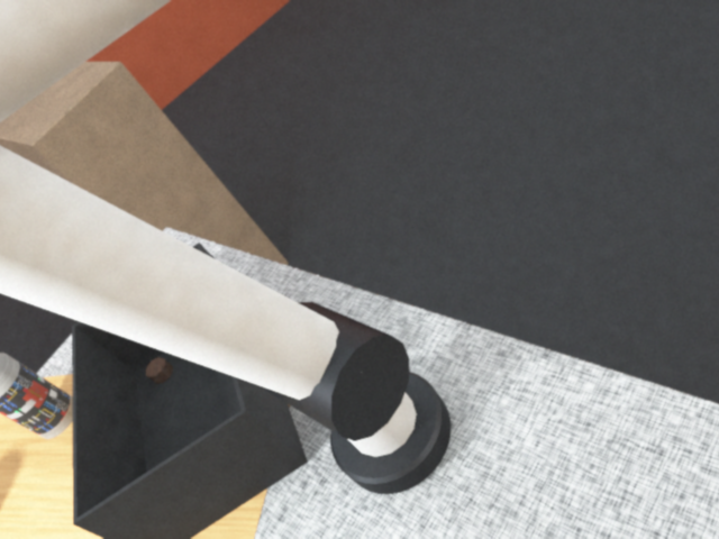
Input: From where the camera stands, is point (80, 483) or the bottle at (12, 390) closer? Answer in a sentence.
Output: Point (80, 483) is closest.
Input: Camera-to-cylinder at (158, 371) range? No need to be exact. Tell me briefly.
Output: 87 centimeters.
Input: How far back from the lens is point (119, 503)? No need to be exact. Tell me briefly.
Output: Close to 63 centimeters.
